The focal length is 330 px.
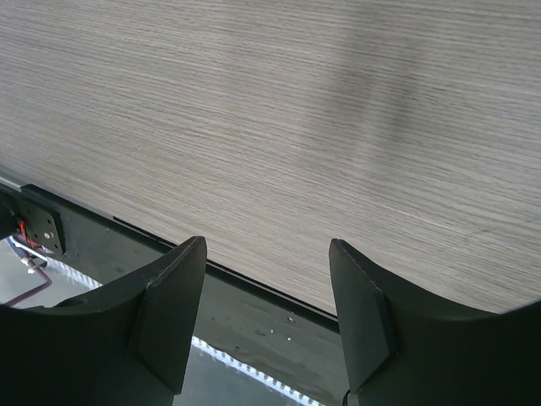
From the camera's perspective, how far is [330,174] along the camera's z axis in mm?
227

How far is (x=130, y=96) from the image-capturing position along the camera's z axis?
275 millimetres

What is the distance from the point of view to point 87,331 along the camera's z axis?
0.176 feet

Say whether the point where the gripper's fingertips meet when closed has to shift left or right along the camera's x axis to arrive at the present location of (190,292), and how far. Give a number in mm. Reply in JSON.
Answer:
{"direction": "left", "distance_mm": 27}

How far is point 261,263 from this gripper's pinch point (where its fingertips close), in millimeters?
149

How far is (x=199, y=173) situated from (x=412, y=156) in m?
0.17

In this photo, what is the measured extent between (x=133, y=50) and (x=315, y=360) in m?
0.32

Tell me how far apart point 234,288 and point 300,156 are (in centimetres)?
15.9

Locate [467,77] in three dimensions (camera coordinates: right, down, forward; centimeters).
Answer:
(10.1, -6.5, 16.9)

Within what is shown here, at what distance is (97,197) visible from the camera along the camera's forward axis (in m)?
0.36

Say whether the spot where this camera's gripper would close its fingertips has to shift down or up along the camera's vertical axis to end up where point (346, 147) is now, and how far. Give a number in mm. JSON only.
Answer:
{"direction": "up", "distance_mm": 54}

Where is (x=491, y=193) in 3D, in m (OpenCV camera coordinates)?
(0.126, -0.005, 0.188)

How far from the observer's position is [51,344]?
0.05m

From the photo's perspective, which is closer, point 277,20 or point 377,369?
point 377,369

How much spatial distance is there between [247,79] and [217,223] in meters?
0.13

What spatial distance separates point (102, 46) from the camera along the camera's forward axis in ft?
0.87

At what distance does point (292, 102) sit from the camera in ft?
0.71

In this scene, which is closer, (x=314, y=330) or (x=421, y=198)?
(x=421, y=198)

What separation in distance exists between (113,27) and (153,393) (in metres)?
0.26

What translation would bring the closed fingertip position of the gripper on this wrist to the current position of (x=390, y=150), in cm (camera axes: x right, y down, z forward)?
(7.6, -5.0, 5.3)

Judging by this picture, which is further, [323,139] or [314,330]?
[314,330]

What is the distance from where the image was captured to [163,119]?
270 mm

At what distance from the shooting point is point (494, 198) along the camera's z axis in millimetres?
189

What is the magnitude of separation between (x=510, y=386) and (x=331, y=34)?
0.19m

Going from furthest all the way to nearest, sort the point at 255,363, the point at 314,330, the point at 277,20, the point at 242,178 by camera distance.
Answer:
1. the point at 255,363
2. the point at 314,330
3. the point at 242,178
4. the point at 277,20

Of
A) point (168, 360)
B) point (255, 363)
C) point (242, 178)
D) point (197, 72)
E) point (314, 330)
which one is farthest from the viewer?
point (255, 363)

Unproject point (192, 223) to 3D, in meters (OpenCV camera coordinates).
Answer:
(-0.075, 0.020, 0.311)
